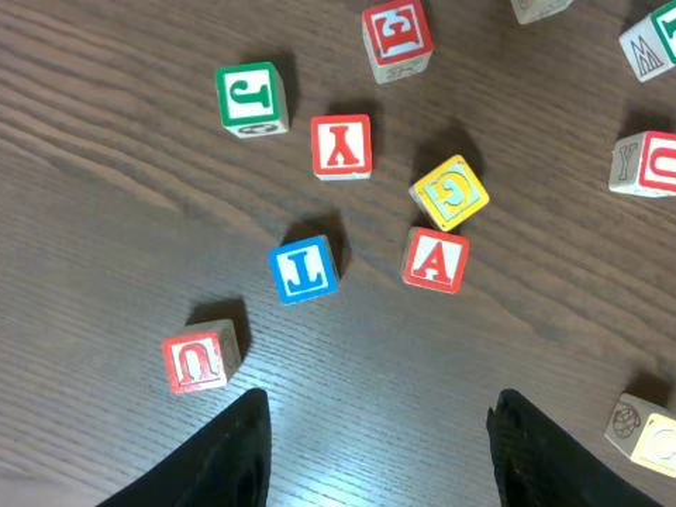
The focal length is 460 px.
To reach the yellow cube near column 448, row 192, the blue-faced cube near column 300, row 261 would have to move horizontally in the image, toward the right.
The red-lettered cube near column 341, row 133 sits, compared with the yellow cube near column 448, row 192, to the left in the photo.
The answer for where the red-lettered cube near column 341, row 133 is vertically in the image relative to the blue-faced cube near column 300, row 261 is up.
